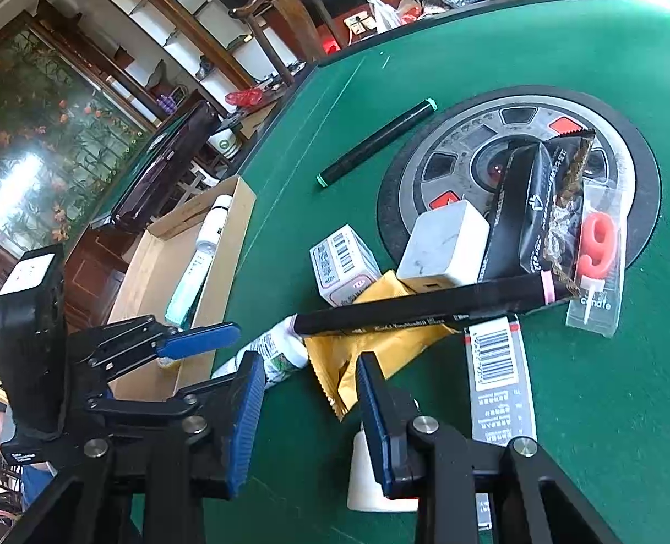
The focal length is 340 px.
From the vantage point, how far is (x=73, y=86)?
215.2cm

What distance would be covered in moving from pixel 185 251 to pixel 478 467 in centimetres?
44.7

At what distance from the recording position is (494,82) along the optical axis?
284mm

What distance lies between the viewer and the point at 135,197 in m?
1.44

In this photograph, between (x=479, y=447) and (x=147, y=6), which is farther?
(x=147, y=6)

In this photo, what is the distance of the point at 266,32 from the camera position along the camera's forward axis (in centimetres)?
217.5

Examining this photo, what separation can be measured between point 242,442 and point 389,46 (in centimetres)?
62.0

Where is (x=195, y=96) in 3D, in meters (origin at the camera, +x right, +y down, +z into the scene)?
(-1.387, -1.794, 2.900)

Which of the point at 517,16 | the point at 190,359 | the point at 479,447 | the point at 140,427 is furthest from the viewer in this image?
the point at 517,16

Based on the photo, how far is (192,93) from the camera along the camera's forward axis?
2.88m

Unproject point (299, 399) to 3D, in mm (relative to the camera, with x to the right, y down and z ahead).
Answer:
(-23, 86, 218)

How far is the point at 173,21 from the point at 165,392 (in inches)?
121.52

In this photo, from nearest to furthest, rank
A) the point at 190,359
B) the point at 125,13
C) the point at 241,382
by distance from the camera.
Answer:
the point at 241,382, the point at 190,359, the point at 125,13

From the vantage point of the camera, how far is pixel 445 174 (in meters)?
0.25

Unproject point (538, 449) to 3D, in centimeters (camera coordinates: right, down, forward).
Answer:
(5.0, 4.3, 6.3)

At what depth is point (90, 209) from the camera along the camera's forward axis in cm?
243.2

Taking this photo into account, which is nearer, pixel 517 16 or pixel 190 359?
pixel 190 359

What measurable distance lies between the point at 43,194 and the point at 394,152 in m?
3.17

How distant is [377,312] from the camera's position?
17.1cm

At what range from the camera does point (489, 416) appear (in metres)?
0.12

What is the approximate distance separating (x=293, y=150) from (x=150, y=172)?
4.592 feet

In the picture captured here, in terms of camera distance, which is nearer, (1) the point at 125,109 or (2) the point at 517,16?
(2) the point at 517,16

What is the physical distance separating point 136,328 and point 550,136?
344 mm
